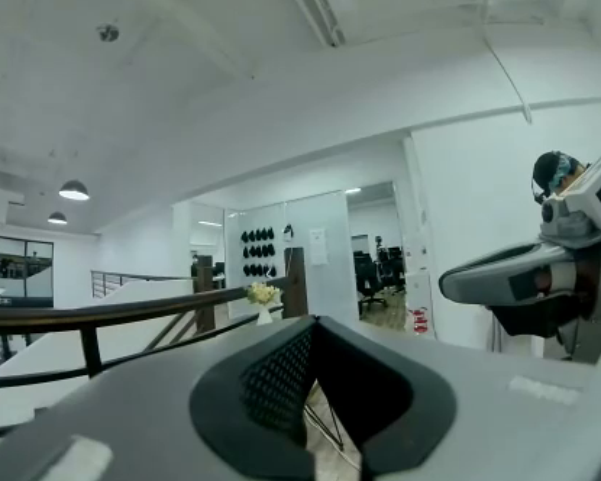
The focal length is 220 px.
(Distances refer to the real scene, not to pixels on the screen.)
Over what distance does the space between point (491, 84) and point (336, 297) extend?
142.15 inches

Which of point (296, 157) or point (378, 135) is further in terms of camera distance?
point (296, 157)

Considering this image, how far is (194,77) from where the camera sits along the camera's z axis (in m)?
2.262

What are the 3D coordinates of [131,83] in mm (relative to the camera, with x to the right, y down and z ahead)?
(-2316, -2022, 2064)

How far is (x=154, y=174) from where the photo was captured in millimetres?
3181

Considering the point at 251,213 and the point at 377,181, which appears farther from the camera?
the point at 251,213

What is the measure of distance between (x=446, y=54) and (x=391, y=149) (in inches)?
81.18

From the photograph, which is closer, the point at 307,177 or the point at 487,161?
the point at 487,161

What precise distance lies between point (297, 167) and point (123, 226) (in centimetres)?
413.4

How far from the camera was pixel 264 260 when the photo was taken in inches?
175.94

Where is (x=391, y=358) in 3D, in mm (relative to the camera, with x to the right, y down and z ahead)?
(31, 42, 68)

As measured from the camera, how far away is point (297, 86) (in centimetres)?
200.8

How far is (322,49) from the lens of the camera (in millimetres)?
1900

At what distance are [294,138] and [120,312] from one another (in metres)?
1.918

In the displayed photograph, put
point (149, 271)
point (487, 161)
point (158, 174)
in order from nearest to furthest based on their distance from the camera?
point (487, 161) < point (158, 174) < point (149, 271)

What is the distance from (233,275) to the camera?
4.525 meters

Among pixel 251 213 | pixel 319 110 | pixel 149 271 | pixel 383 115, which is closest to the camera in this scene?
pixel 383 115

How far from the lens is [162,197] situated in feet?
9.926

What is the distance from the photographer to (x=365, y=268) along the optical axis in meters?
4.173

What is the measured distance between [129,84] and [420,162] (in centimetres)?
363.7

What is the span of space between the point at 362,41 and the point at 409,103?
1.014 metres

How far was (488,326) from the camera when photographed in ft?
4.236

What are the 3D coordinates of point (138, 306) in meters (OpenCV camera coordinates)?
(-0.671, 0.287, 0.791)
